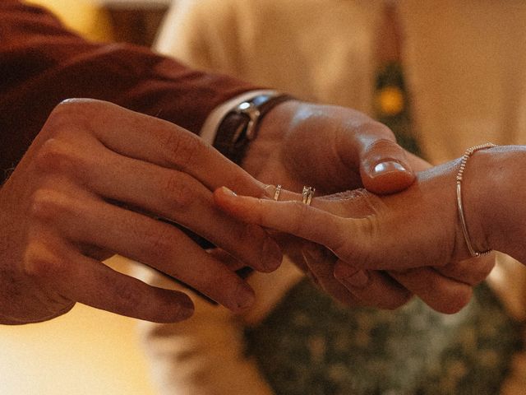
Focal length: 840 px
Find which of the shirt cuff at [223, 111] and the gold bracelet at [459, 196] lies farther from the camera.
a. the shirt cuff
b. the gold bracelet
a. the shirt cuff
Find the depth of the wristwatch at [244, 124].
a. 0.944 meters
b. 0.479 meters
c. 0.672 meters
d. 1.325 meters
b. 0.479 meters
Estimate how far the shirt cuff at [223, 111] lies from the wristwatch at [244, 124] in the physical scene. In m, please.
0.014 meters
